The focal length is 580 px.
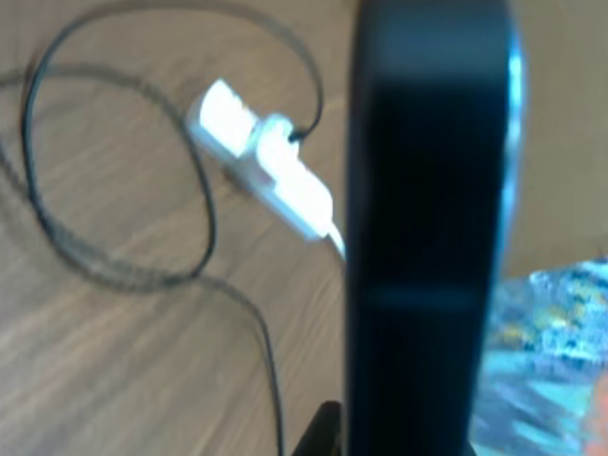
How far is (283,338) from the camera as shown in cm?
59.2

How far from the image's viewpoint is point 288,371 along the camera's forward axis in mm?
588

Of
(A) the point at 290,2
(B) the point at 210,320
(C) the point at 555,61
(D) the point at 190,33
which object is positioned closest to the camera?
(B) the point at 210,320

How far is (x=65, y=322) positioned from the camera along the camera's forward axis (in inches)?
16.36

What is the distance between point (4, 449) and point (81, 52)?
0.301 m

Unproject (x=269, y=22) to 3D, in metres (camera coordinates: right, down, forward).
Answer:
(-0.042, -0.255, 0.727)

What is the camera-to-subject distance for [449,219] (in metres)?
0.044

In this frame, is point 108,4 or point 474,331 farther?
point 108,4

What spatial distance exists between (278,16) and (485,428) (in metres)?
0.956

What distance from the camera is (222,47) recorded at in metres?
0.639

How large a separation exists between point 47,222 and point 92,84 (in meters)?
0.128

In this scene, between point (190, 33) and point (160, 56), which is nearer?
point (160, 56)

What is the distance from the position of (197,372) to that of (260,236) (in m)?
0.162

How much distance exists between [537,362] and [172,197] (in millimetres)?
876

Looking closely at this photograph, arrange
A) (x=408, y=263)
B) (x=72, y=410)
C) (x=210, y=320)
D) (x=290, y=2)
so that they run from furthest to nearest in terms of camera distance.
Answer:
(x=290, y=2), (x=210, y=320), (x=72, y=410), (x=408, y=263)

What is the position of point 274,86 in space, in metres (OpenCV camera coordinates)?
(-0.034, -0.168, 0.700)

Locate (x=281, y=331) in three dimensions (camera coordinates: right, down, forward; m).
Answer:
(-0.021, 0.104, 0.593)

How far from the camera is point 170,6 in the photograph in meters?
0.590

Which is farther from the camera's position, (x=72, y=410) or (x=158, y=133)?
(x=158, y=133)

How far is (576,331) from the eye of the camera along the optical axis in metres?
1.052

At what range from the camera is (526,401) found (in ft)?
3.811

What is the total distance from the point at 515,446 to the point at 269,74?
0.975m

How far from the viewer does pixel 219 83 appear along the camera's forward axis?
0.574m
